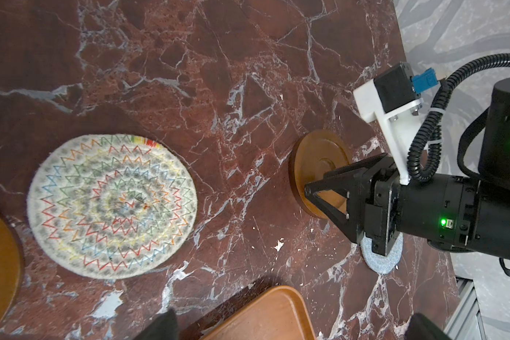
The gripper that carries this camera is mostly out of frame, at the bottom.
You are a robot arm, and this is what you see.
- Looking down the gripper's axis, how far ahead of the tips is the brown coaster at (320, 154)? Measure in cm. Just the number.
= 24.0
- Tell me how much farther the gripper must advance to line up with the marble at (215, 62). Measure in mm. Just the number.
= 219
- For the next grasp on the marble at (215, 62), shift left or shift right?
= left
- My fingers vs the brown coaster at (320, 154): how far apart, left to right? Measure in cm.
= right: 4.1
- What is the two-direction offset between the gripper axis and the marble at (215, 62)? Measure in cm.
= left: 7.4, up: 8.1
